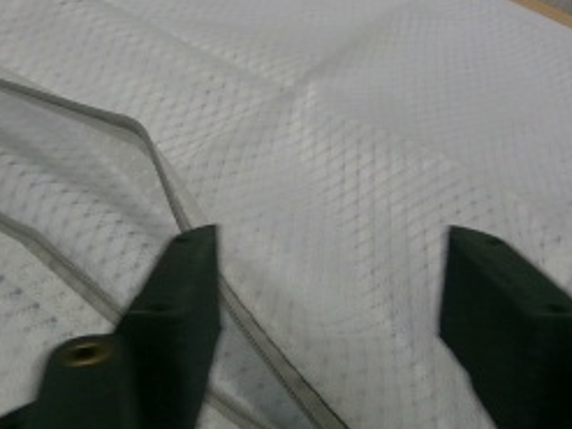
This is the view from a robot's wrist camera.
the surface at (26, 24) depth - 24.3 cm
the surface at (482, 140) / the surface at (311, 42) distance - 10.2 cm
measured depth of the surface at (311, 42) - 26.9 cm
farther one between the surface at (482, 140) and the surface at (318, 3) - the surface at (318, 3)
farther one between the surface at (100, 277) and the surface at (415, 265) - the surface at (415, 265)
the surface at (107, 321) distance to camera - 14.5 cm
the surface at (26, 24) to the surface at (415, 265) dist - 21.2 cm
